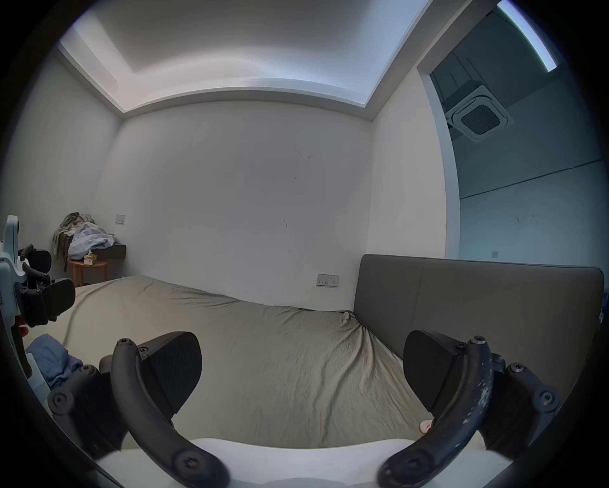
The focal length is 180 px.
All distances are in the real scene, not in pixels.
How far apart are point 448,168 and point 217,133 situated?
179.6cm

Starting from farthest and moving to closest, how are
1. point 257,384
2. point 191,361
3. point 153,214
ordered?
1. point 153,214
2. point 257,384
3. point 191,361

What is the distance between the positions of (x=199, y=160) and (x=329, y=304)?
1.694m

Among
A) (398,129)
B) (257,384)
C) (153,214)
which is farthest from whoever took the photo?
(153,214)

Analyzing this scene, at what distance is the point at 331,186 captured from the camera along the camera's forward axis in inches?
56.73

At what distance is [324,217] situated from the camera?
1.427m

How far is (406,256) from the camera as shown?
900 mm

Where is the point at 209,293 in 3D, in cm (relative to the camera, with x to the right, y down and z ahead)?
(-77.2, 39.6, 130.3)

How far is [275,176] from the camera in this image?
4.584 feet

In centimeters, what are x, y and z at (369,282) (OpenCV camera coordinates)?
(44.5, 26.1, 117.3)

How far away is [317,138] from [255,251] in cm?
113.0

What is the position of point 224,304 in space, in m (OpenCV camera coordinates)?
(-0.578, 0.428, 1.171)

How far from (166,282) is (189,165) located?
3.494ft

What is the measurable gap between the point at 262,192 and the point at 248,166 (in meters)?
0.274

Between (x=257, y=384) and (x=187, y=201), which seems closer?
(x=257, y=384)

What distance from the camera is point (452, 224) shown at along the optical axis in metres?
0.632

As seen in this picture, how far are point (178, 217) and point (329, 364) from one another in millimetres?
1548

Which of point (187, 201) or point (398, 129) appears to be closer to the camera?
point (398, 129)

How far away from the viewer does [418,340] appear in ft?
0.242

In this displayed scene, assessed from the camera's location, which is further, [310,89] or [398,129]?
[310,89]

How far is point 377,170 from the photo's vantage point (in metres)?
1.370

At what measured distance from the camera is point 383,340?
851 millimetres

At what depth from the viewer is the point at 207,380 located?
0.423m
